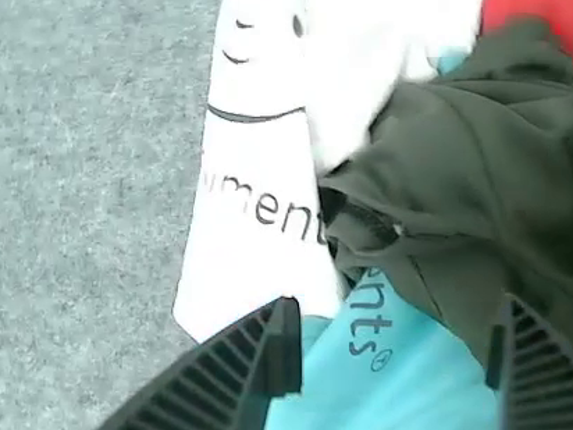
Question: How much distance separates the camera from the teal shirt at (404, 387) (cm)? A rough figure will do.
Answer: Roughly 25 cm.

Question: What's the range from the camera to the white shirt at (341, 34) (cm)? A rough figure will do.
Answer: Roughly 28 cm.

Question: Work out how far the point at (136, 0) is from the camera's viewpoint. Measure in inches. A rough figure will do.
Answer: Roughly 13 in.

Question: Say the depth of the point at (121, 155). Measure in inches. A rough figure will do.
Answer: Roughly 13 in.

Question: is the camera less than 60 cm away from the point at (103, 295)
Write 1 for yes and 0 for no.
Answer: 1

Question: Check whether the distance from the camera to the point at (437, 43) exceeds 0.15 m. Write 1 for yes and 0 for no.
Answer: 1

